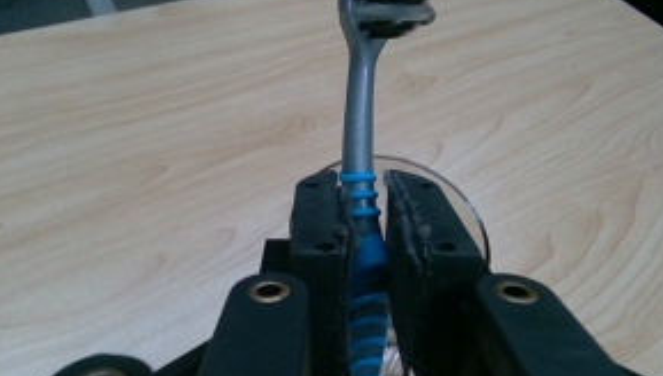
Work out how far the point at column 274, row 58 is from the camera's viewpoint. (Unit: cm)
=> 40.2 cm
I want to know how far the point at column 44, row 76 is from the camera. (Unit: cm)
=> 34.9 cm
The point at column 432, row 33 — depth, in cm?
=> 45.8 cm
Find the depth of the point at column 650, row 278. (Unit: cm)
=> 32.4 cm
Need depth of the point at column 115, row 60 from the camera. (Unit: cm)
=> 37.1 cm
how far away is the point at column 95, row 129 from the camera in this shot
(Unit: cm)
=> 32.7 cm
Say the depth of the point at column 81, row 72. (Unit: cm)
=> 35.7 cm
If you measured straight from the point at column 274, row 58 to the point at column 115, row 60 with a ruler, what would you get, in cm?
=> 12.1 cm
